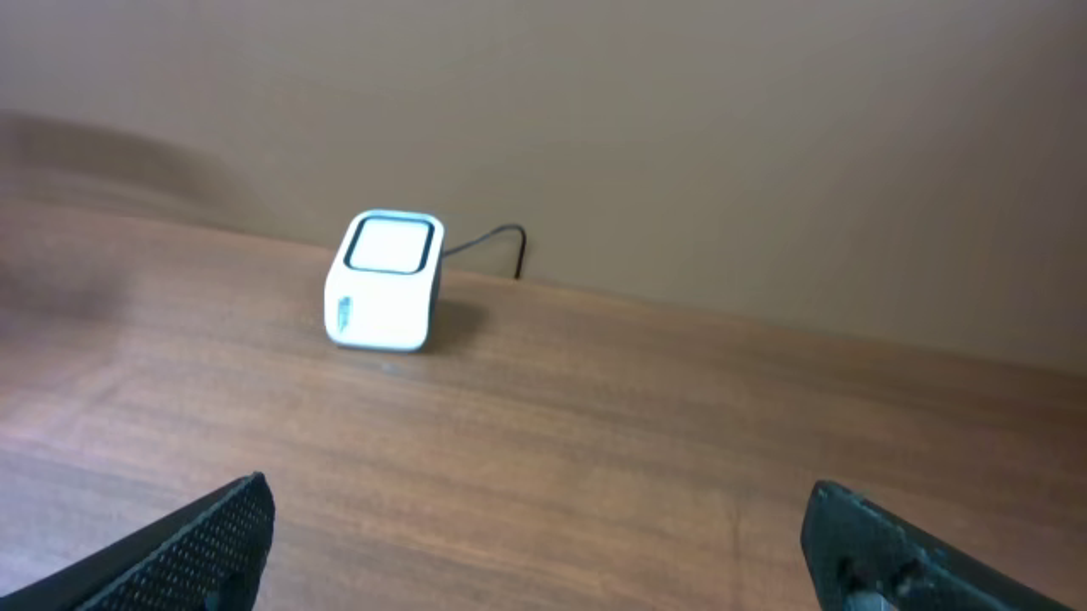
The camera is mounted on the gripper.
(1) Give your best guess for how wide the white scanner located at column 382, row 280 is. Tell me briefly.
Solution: It measures about 9.4 centimeters.
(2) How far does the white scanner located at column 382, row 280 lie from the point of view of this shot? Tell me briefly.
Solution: Looks like 46.7 centimeters.
